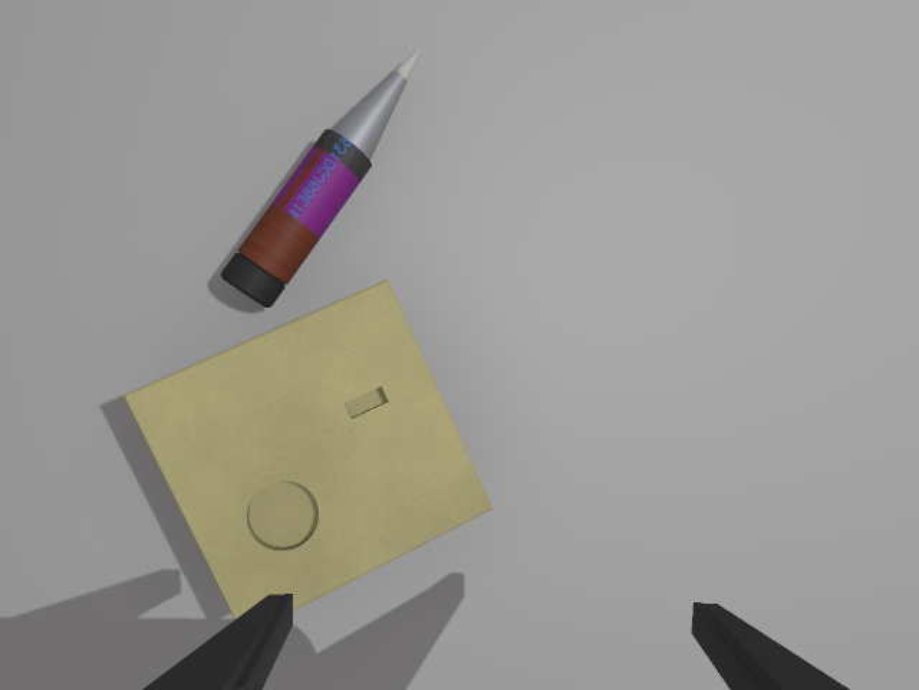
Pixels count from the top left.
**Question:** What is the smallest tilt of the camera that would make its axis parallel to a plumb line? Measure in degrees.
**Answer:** 9

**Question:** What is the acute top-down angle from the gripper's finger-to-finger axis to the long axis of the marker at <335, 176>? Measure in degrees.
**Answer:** 57

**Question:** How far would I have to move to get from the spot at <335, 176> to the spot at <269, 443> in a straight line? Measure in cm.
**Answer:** 8.1

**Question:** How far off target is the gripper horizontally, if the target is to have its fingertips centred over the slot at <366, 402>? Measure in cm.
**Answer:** 4.6

